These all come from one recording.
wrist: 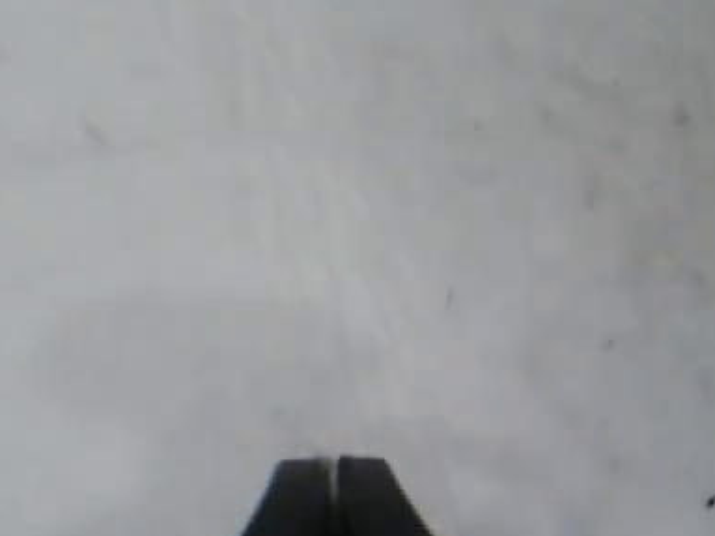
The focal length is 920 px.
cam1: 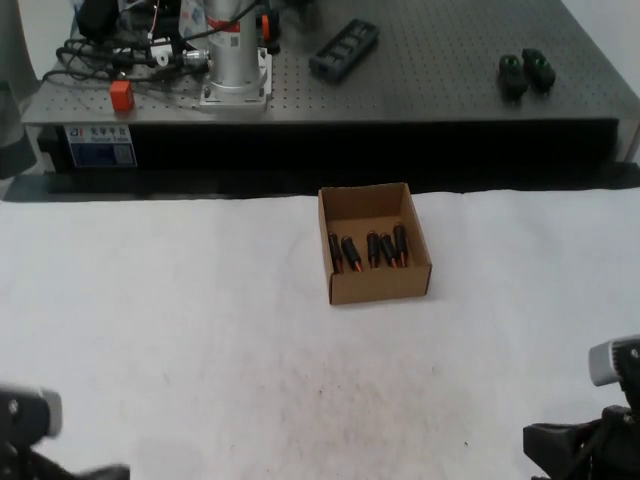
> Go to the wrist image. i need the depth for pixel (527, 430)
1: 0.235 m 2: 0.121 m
1: 0.235 m
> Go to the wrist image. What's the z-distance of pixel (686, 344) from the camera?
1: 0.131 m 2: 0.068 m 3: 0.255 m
3: 0.255 m
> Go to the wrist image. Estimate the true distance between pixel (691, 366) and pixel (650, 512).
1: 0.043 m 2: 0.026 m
1: 0.043 m
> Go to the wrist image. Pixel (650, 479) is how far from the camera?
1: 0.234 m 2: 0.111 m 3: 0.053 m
1: 0.234 m
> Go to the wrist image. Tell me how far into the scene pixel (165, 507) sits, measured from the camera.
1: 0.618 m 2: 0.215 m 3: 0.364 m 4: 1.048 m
2: 0.215 m
